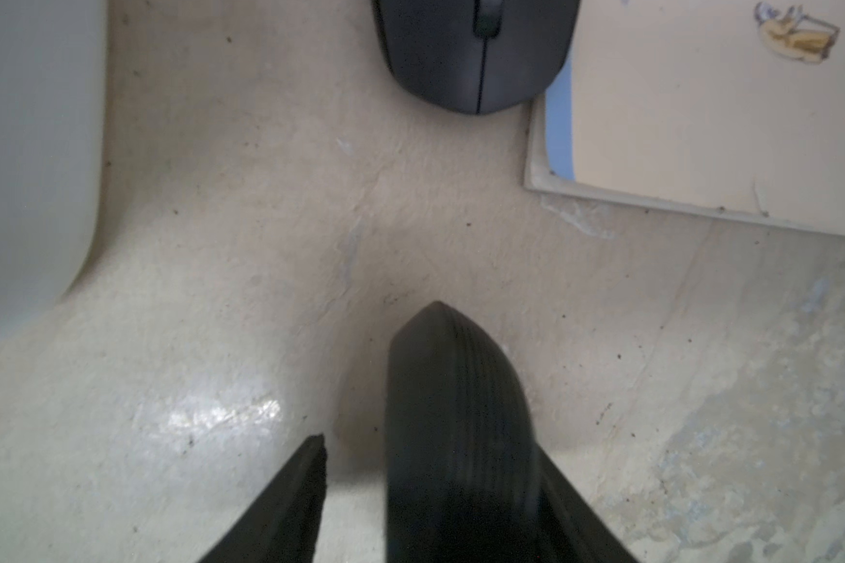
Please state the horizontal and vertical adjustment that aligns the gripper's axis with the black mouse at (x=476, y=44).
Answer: 0.013 m right, 0.099 m up
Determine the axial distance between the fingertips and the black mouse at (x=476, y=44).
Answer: 0.036 m
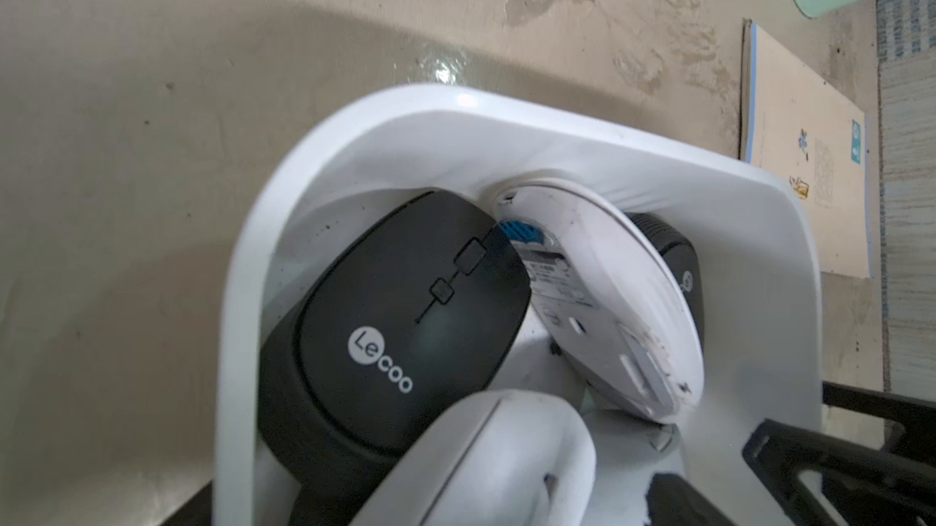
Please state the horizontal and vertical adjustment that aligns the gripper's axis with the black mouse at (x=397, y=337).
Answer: 0.016 m left, 0.019 m up
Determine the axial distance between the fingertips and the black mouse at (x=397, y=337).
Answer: 0.030 m
